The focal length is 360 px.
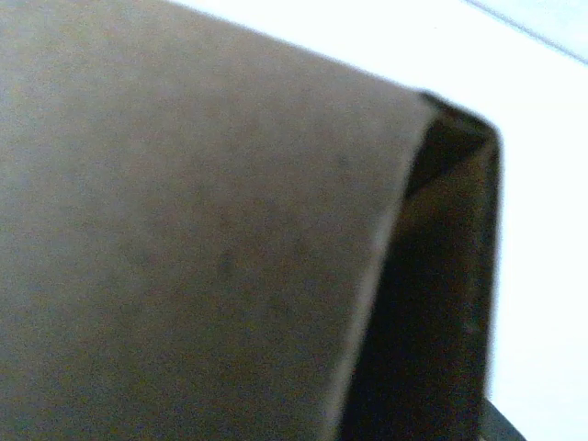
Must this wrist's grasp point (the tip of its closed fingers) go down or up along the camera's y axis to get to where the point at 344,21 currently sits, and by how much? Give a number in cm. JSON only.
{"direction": "up", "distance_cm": 18.1}

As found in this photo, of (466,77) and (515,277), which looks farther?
(466,77)

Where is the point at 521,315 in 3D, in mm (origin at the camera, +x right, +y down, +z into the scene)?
(128, 53, 200)

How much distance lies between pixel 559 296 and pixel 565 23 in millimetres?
237

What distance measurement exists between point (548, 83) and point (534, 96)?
0.02 metres

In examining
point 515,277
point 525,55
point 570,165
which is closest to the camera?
point 515,277

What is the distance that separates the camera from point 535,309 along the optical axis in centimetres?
20.2

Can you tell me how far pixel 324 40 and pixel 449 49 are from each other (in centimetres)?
9.8

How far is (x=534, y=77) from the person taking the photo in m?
0.27

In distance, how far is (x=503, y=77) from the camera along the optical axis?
26.8 centimetres

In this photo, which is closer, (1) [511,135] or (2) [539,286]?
(2) [539,286]

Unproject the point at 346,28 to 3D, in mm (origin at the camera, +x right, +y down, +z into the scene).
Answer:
(40, -140, 263)

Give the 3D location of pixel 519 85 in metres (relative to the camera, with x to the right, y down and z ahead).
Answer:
(0.170, -0.101, 0.268)

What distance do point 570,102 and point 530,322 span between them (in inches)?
7.04

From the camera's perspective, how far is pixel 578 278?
21.4cm

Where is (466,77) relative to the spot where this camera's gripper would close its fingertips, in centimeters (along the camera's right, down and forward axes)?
(12.6, -13.8, 16.8)

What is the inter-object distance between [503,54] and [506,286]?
187 millimetres

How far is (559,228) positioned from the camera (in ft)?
0.74

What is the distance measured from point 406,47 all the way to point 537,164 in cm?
12.4

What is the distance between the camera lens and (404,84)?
0.25m

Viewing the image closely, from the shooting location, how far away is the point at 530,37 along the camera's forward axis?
0.29 m

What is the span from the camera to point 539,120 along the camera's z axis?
0.26 meters

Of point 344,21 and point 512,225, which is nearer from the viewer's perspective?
point 512,225

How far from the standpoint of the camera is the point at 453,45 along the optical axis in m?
0.27

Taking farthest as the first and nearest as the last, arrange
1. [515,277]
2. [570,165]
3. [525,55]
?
1. [525,55]
2. [570,165]
3. [515,277]

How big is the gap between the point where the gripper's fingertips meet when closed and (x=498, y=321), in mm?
153
